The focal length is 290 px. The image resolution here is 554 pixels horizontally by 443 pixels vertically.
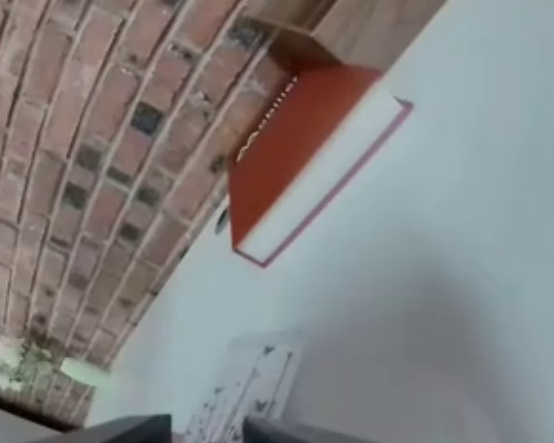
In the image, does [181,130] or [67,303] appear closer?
[181,130]

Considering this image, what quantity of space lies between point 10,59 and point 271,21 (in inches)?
14.88

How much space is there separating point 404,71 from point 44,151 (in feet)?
1.593

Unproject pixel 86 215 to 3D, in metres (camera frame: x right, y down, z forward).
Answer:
(-0.328, -0.021, 0.435)

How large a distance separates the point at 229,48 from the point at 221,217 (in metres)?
0.239

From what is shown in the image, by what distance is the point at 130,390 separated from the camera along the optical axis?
1.276ft

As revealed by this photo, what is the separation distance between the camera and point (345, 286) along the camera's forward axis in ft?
0.553

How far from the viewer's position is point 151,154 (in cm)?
41.7

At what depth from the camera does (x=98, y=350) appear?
594mm

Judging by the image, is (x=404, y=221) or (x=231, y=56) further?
(x=231, y=56)

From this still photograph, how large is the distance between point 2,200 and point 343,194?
0.560 metres

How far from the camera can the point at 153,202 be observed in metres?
0.451

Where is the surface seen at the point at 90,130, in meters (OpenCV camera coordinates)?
(-0.271, -0.151, 0.377)

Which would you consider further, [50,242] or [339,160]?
[50,242]

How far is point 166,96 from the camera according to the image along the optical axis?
38.4 centimetres

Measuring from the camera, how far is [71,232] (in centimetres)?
44.2

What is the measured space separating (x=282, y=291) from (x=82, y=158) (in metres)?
0.389

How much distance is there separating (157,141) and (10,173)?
0.272 m

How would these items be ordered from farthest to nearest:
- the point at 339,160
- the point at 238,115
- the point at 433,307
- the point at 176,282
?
the point at 176,282 → the point at 238,115 → the point at 339,160 → the point at 433,307

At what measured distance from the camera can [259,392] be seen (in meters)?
0.161

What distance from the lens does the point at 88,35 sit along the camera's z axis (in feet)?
1.048

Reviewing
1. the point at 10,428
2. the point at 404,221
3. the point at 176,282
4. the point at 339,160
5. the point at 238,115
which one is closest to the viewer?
the point at 404,221

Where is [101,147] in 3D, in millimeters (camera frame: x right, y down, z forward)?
(-262, -126, 393)
